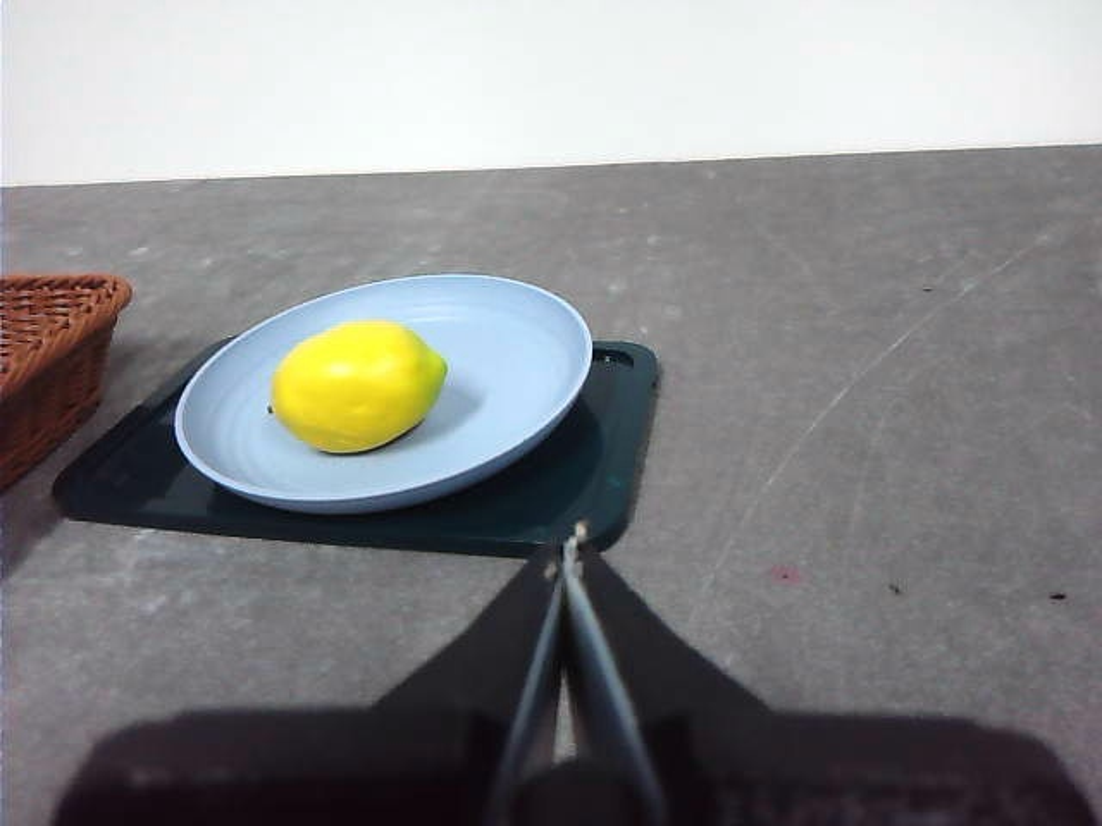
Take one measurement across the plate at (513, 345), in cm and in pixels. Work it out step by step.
Real span ≈ 19.0 cm
Opposite edges: (184, 454), (589, 335)
Span in pixels = √((589 - 184)² + (454 - 335)²) = 422 px
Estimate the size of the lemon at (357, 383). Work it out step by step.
Real span ≈ 6.9 cm
Opposite edges: (301, 440), (411, 330)
Span in pixels = √((411 - 301)² + (440 - 330)²) = 156 px
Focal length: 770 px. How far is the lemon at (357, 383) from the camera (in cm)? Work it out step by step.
Distance from the camera = focal length × real span / span in pixels = 770 × 6.9 / 156 = 34.1 cm
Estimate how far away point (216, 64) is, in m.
0.762
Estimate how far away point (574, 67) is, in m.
0.707
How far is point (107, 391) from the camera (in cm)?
45.2
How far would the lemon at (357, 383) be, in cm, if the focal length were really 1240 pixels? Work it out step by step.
Distance from the camera = focal length × real span / span in pixels = 1240 × 6.9 / 156 = 54.8 cm
